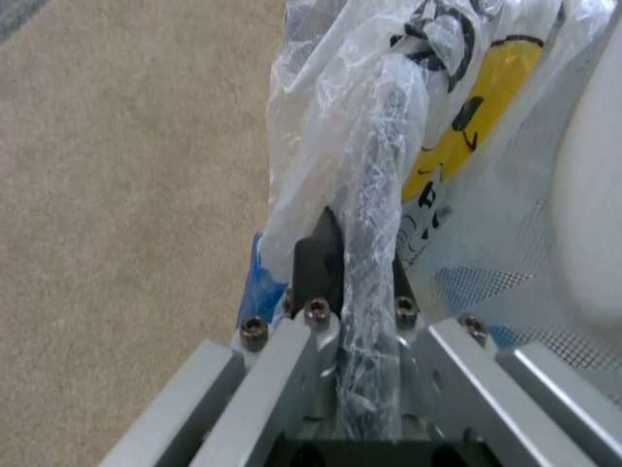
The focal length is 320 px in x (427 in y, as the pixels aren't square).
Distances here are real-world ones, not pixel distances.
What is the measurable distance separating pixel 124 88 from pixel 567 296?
55.0 cm

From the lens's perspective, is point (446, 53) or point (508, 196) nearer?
point (446, 53)

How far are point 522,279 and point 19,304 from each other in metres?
0.486

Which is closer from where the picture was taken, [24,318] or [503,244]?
[503,244]

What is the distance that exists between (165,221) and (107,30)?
27.1 centimetres

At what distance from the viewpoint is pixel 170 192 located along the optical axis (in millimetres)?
432

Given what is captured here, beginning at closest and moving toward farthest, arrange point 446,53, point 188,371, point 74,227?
point 188,371
point 446,53
point 74,227

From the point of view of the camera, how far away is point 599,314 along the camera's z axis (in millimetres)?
188

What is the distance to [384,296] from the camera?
9.1cm

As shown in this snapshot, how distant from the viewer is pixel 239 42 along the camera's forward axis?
1.814ft

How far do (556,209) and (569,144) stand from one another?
0.032m

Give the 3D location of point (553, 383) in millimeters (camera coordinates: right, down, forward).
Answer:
(55, 25, 71)

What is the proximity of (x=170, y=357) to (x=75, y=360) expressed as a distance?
3.80 inches

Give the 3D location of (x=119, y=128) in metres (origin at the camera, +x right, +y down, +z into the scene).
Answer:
(-0.270, -0.113, 0.444)

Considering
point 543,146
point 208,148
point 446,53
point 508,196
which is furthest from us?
point 208,148

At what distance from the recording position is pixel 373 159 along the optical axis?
0.303 feet

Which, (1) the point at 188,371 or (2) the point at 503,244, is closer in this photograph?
(1) the point at 188,371

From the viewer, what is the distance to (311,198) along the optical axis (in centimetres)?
13.0

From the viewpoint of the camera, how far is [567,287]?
20.0cm

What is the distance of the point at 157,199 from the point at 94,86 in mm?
169

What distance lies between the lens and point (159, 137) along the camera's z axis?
1.492ft

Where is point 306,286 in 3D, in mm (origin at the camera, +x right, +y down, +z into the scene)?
(-2, 12, 104)

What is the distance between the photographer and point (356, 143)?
10.0 centimetres
